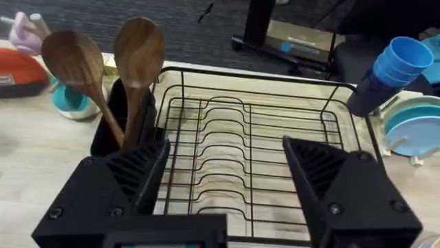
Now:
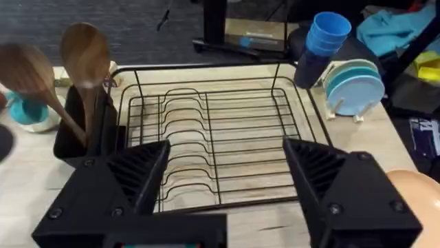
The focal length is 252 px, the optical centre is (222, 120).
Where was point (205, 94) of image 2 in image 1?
[250, 106]
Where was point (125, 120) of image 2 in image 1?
[163, 122]
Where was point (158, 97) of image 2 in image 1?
[200, 101]
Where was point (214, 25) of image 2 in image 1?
[257, 25]
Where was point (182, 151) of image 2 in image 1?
[219, 168]
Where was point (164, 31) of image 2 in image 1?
[205, 24]
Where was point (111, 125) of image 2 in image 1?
[149, 126]
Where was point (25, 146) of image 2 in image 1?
[61, 132]
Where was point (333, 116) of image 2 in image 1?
[388, 153]
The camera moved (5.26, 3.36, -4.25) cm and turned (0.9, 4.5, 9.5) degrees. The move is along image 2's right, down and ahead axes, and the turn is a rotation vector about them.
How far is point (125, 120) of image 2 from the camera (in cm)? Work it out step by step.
Match in image 1: (163, 122)
Lens distortion: small
With the camera's turn undone = (163, 122) rotated by (-0.9, -4.5, -9.5) degrees = (143, 138)
Disparity in x = 143 - 125 = 18 px
Pixels from centre = 143 - 222 = -79 px
Depth = (focal length · move right - pixels from centre · move ahead) / disparity = (252 · 5.26 - (-79) · (-4.25)) / 18 = (1325.52 - 335.75) / 18 = 989.77 / 18 = 55.0 cm
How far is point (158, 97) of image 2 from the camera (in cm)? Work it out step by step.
Match in image 1: (200, 101)
Lens distortion: small
With the camera's turn undone = (200, 101) rotated by (-0.9, -4.5, -9.5) degrees = (177, 110)
Disparity in x = 177 - 158 = 19 px
Pixels from centre = 177 - 222 = -45 px
Depth = (focal length · move right - pixels from centre · move ahead) / disparity = (252 · 5.26 - (-45) · (-4.25)) / 19 = (1325.52 - 191.25) / 19 = 1134.27 / 19 = 59.7 cm
